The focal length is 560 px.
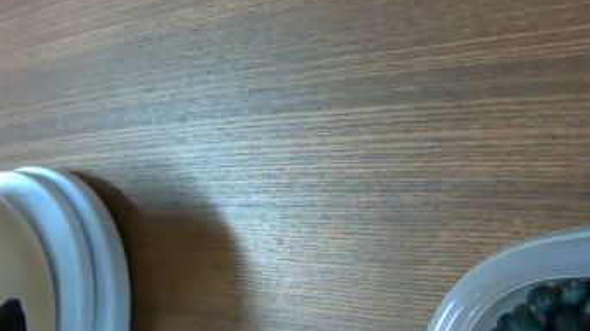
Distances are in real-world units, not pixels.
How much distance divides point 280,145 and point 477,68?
9.7cm

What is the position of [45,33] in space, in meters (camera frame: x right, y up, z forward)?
(-0.167, 0.089, 0.370)

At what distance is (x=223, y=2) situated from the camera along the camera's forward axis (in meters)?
0.296

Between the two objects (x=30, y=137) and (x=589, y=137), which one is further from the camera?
(x=30, y=137)

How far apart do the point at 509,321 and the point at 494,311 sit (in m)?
0.015

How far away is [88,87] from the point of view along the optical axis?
0.343 metres

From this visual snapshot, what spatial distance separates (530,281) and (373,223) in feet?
0.325

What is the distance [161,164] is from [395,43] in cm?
14.3

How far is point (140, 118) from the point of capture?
12.52 inches

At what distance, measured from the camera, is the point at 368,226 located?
244 millimetres

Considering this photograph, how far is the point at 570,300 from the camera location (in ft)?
0.547

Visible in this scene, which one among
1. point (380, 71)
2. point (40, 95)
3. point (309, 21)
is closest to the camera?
point (380, 71)

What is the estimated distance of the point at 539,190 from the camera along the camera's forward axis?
0.211 meters

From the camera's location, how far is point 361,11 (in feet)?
0.837

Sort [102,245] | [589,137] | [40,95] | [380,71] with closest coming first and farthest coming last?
[589,137] → [380,71] → [102,245] → [40,95]

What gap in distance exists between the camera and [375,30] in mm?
251

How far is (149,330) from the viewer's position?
300 mm

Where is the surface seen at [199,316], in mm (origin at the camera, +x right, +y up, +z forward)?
(-48, -75, 284)

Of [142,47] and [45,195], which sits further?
[142,47]

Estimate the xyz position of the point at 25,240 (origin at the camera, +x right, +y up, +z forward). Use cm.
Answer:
(-12.9, -3.6, 27.0)

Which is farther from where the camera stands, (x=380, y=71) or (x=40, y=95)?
(x=40, y=95)

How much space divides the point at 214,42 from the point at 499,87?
0.490 feet

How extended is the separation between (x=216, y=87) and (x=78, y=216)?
0.101m
